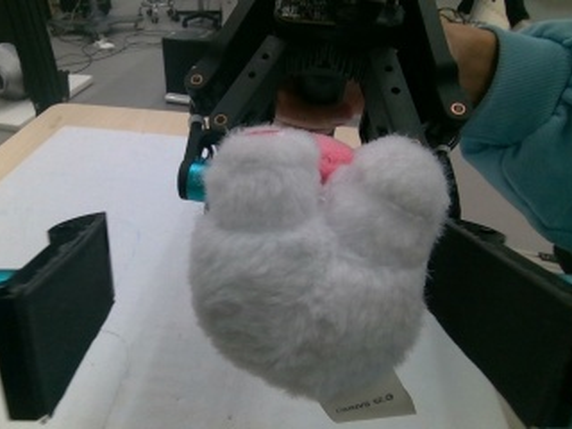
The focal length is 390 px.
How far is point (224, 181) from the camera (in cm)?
5.8
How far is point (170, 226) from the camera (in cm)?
40.8
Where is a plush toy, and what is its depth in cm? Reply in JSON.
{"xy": [319, 226], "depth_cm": 5.7}
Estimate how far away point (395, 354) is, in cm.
6.0
